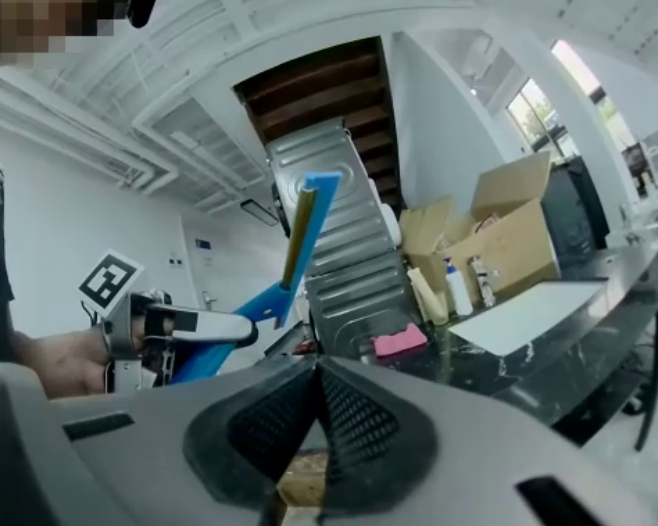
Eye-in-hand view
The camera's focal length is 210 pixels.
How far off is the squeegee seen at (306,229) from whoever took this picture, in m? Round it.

0.13m

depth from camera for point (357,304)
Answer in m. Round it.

1.01m

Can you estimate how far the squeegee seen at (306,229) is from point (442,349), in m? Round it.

0.52m

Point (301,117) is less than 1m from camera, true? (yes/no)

No

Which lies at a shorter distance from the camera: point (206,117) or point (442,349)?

Point (442,349)

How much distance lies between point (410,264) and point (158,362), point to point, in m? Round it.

1.08m

